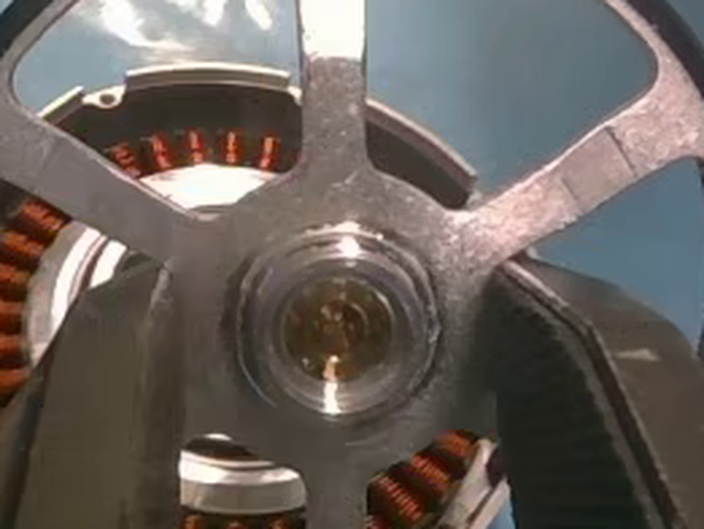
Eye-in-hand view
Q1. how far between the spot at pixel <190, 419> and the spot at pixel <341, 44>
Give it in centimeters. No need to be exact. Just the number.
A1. 4

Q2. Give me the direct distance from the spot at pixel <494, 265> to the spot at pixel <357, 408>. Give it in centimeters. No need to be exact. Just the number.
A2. 2

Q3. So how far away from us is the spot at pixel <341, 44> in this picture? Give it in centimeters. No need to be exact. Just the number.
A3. 9

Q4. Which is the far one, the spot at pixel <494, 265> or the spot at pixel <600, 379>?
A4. spot at pixel <494, 265>

